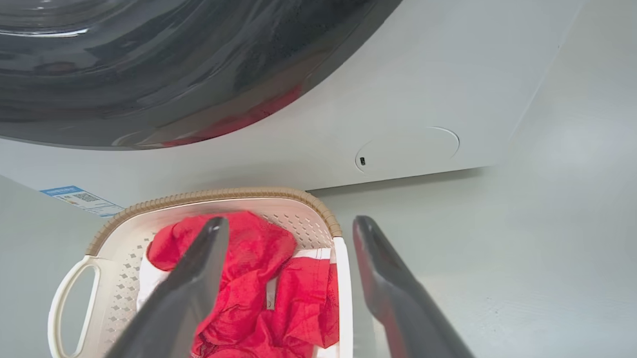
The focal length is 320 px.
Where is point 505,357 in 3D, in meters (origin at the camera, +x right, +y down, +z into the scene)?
(0.189, 0.179, 0.305)

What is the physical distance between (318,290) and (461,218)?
0.203m

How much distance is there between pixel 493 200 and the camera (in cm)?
39.9

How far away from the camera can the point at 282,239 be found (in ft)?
1.153

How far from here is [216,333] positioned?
0.304 metres

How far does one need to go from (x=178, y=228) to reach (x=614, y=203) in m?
0.480

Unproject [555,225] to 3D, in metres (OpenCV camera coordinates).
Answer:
(0.269, 0.053, 0.364)

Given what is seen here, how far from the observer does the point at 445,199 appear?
41.7cm

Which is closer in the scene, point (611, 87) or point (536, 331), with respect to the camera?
point (536, 331)

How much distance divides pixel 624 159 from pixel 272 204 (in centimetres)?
41.5

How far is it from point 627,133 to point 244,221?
471 millimetres

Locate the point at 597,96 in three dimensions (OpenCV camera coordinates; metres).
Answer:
(0.364, -0.107, 0.435)

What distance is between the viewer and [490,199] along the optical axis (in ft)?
1.315

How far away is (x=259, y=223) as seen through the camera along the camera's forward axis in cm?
33.9

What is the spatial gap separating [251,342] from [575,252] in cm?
36.0

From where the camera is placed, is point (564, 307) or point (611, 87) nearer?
point (564, 307)

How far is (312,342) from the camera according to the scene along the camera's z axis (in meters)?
0.303

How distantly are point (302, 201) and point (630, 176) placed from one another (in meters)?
0.377

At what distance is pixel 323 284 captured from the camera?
1.075 feet

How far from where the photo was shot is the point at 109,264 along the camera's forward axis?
1.077 ft
